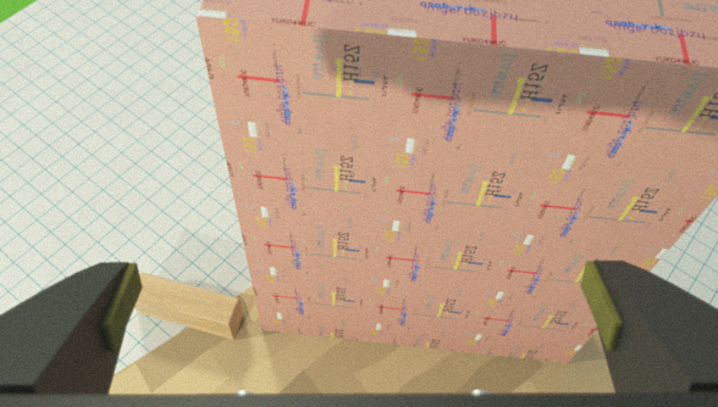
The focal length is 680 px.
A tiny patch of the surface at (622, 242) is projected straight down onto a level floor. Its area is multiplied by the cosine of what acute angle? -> Approx. 90°.
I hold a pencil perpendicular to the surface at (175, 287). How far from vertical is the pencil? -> Approx. 0°.
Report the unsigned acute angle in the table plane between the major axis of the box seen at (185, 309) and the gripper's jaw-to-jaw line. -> Approx. 15°.
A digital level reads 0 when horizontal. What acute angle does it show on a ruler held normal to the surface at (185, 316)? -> Approx. 1°.
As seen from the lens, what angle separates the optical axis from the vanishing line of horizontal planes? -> Approx. 58°.
